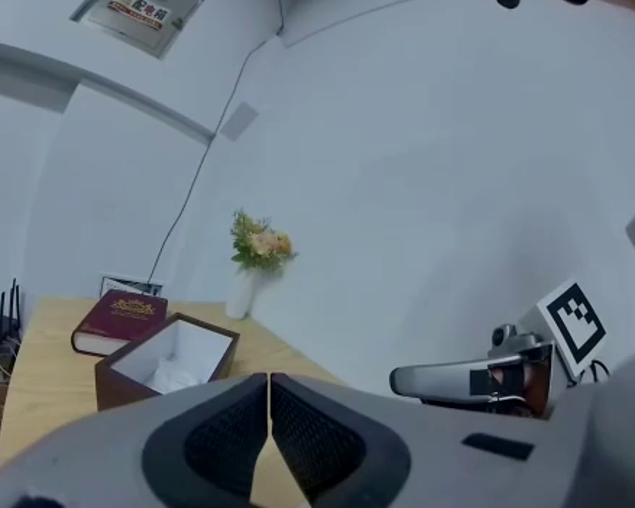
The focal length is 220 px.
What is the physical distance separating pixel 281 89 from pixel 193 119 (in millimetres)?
435

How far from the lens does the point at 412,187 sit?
51.5 centimetres

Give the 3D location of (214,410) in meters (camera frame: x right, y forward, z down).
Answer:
(-0.036, 0.063, 0.059)

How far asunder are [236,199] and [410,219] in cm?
68.7

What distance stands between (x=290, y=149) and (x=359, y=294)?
0.573 meters

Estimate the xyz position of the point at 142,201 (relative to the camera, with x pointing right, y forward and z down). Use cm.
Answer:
(-74.7, 75.0, -24.5)

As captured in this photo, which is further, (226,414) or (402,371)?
(402,371)

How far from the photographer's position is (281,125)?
83.0 centimetres

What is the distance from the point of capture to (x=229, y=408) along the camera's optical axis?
6.9cm

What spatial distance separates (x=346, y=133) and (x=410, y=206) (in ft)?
1.041

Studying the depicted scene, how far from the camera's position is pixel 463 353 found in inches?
15.10

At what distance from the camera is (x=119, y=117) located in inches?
22.99

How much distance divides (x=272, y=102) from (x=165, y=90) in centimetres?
48.5

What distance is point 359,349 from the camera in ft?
1.628

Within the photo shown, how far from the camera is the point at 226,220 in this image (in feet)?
2.905

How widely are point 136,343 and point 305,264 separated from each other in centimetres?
47.1

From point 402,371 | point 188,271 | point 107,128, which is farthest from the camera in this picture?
point 188,271

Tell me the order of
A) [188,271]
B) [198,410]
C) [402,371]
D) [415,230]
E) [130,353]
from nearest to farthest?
[198,410], [402,371], [130,353], [415,230], [188,271]

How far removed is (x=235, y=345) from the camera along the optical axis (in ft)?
1.026

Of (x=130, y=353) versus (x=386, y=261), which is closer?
(x=130, y=353)

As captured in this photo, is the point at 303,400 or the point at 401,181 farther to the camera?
the point at 401,181

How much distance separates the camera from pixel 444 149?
1.600 ft

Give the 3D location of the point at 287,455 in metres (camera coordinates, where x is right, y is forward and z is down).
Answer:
(-0.010, 0.083, 0.099)
